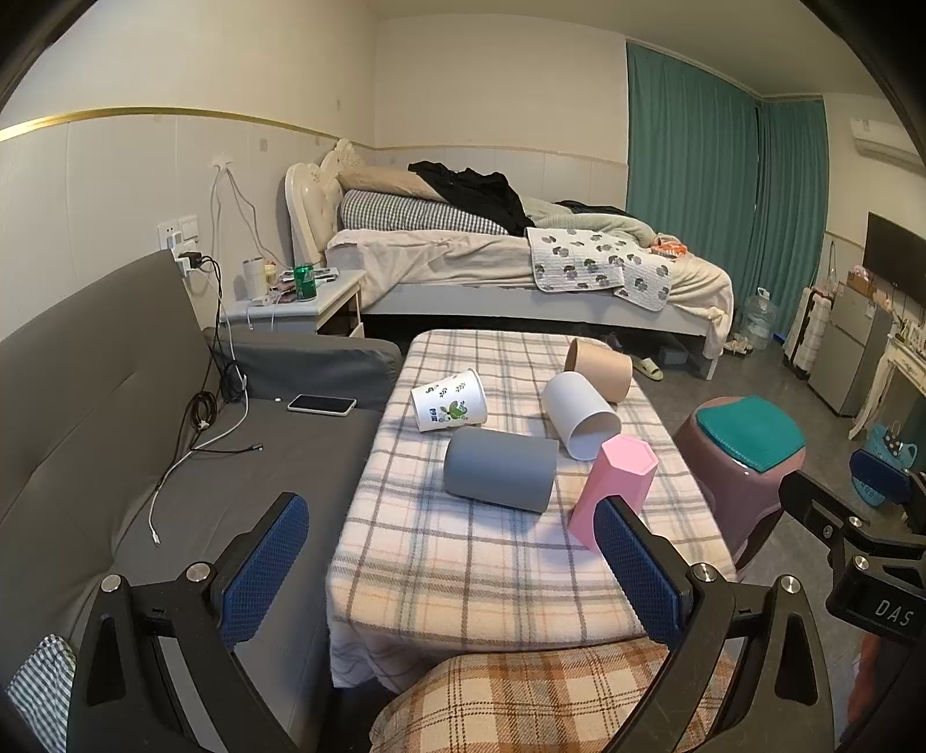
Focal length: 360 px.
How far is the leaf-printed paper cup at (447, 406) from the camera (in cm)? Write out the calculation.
Real span ≈ 8.5 cm
Edges: (416, 418), (484, 393)
Span in the image = √((484 - 416)² + (418 - 393)²) = 72 px
Depth = focal length × real span / span in the image = 360 × 8.5 / 72 = 42.5 cm
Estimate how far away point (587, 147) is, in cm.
220.0
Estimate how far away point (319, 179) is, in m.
1.380
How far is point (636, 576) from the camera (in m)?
0.075
